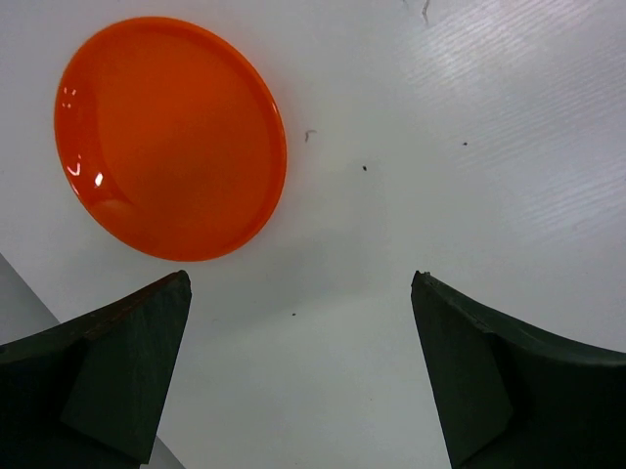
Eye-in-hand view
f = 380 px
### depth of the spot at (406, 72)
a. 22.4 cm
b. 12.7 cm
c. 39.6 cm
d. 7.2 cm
a

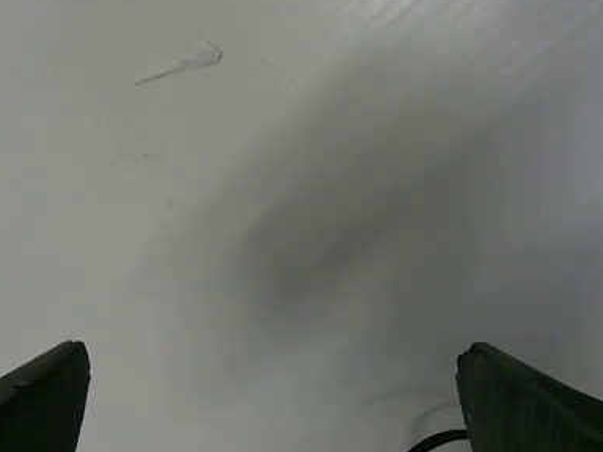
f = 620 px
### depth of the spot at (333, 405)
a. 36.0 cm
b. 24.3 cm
b

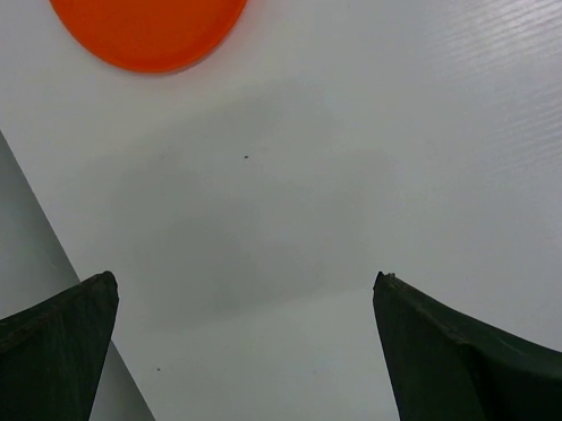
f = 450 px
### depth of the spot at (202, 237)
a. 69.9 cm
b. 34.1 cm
b

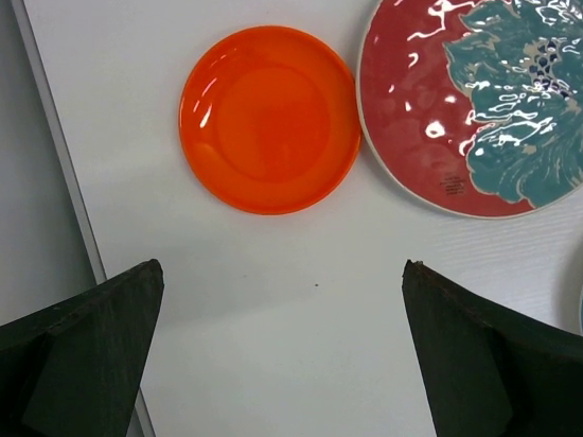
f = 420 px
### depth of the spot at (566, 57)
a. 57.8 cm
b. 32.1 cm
b

